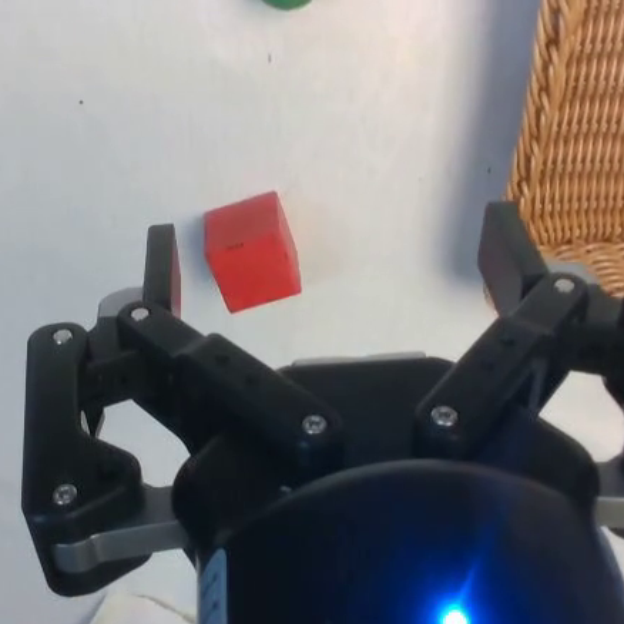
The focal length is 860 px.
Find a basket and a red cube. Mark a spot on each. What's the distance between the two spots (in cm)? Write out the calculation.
Basket: pixel (597, 157), depth ≈ 52.0 cm
Red cube: pixel (254, 252), depth ≈ 52.1 cm
Gap across the image ≈ 21.2 cm
Depth gap = 52.1 - 52.0 = 0.1 cm
Distance = sqrt(gap across the image^2 + depth gap^2) = sqrt(21.2^2 + 0.1^2) = 21.2 cm
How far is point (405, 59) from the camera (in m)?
0.50
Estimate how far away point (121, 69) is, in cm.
50.2
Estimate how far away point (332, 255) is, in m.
0.58
